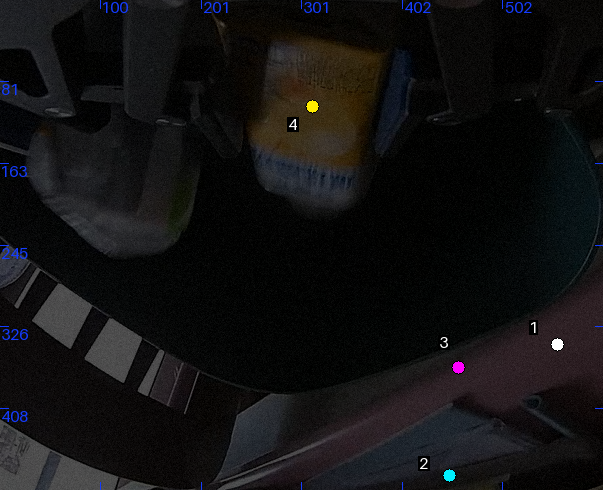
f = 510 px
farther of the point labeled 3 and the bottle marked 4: point labeled 3
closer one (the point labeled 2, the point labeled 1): point labeled 1
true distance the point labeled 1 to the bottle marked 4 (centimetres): 15.1
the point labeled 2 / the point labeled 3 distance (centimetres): 8.9
